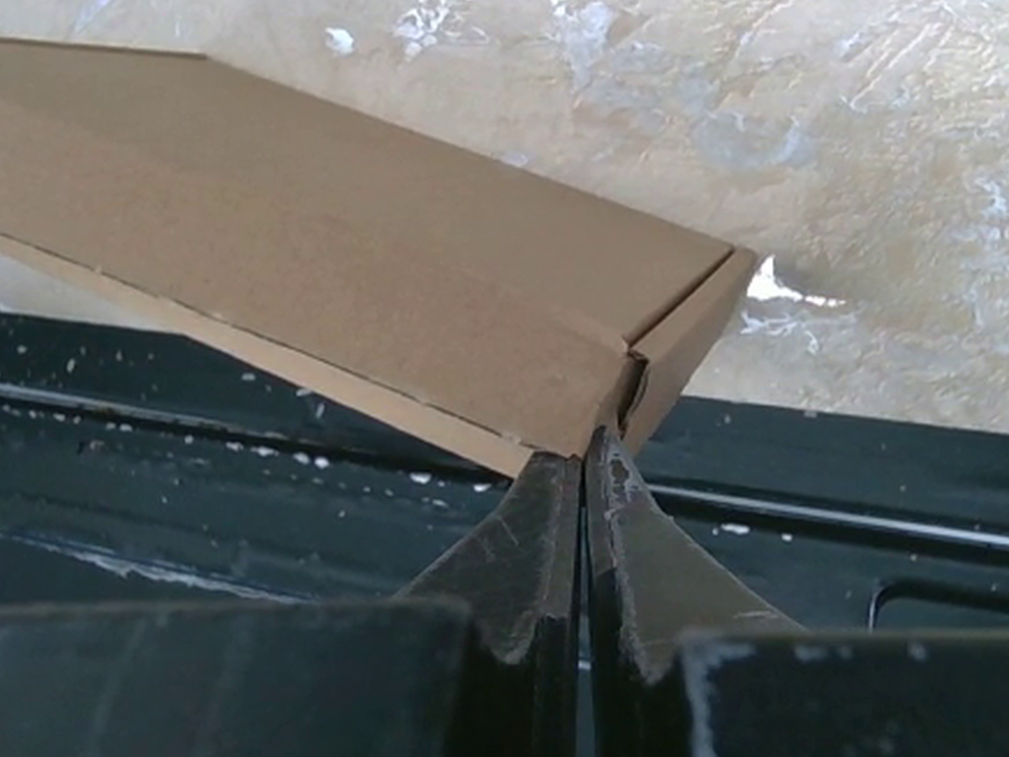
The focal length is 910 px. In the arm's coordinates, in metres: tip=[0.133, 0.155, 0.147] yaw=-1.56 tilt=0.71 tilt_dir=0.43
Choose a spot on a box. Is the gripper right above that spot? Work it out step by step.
Box: at (494, 309)
Where the gripper would land: (740, 301)
Offset right in the image ≈ -0.021 m
Offset up in the image ≈ 0.020 m
Image right, in the arm's axes = (cos(yaw), sin(yaw)) = (cos(-1.56), sin(-1.56)) = (0.011, -1.000)
Image up, in the arm's axes = (-sin(yaw), cos(yaw)) = (1.000, 0.011)
Move = offset right × image right + offset up × image up = -0.021 × (0.011, -1.000) + 0.020 × (1.000, 0.011) = (0.020, 0.021) m
Goal = tip + move = (0.133, 0.155) + (0.020, 0.021) = (0.153, 0.176) m
Length of the move = √(0.020² + 0.021²) = 0.029 m
Lined up (within 0.02 m)? 0.029 ≥ 0.02, so no
